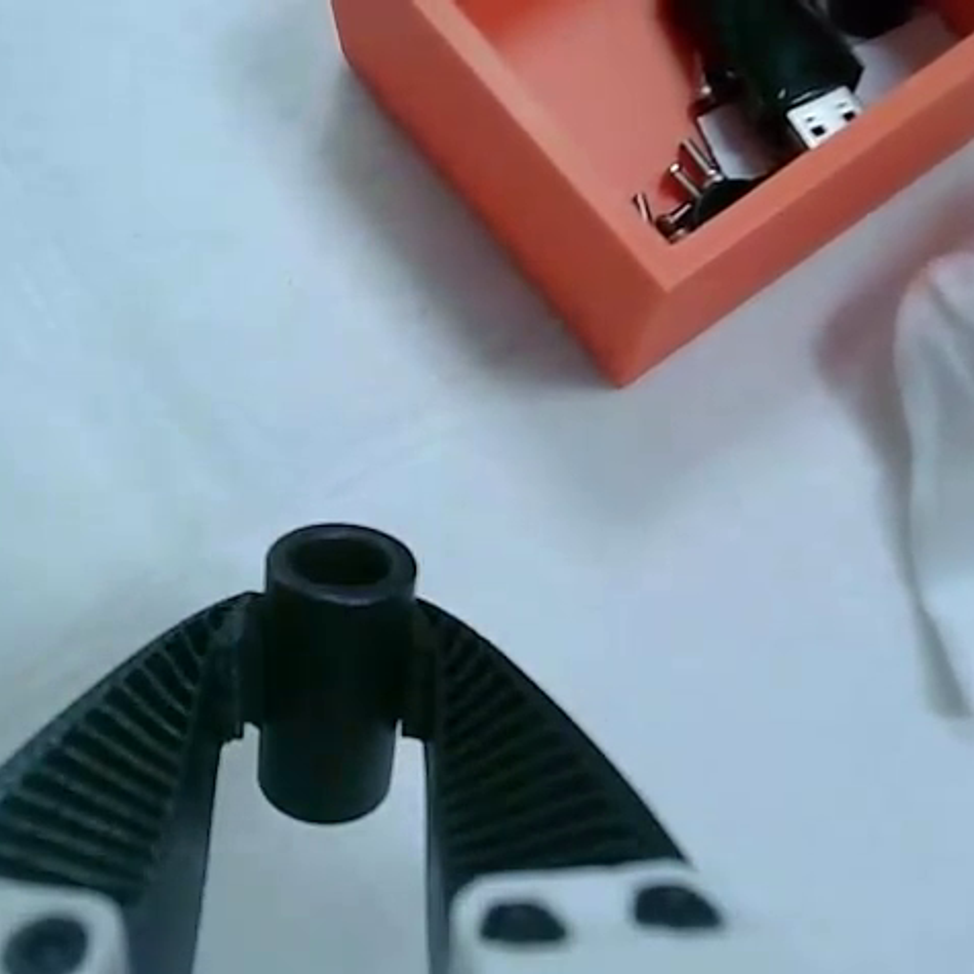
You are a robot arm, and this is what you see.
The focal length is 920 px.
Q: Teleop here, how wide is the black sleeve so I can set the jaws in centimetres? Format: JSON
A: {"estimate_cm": 2.1}
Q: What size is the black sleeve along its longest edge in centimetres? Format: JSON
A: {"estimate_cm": 4.3}
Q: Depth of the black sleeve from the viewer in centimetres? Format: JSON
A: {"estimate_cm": 12.2}
